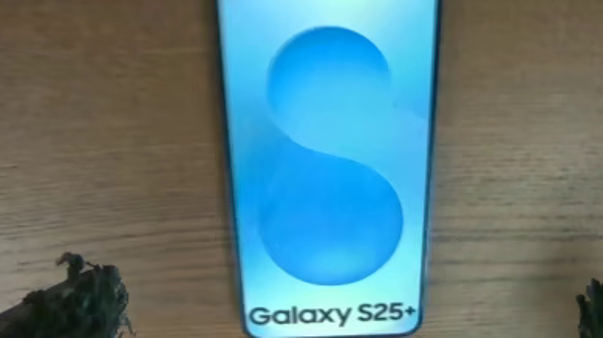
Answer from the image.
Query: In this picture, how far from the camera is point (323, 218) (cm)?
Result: Depth: 19.7 cm.
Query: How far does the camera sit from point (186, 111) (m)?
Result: That's 0.191 m.
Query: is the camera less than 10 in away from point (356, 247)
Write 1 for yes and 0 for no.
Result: 1
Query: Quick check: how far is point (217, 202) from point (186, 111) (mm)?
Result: Estimated: 38 mm.
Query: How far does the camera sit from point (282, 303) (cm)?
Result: It's 21.3 cm away.
